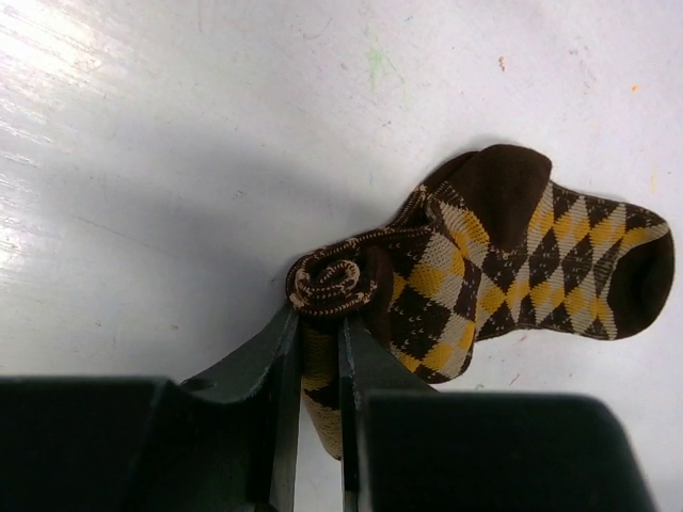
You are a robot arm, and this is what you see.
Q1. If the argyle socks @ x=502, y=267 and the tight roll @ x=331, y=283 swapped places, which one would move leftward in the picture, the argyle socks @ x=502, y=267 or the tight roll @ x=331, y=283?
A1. the argyle socks

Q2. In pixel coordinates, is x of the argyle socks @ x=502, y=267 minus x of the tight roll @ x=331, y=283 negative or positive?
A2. positive

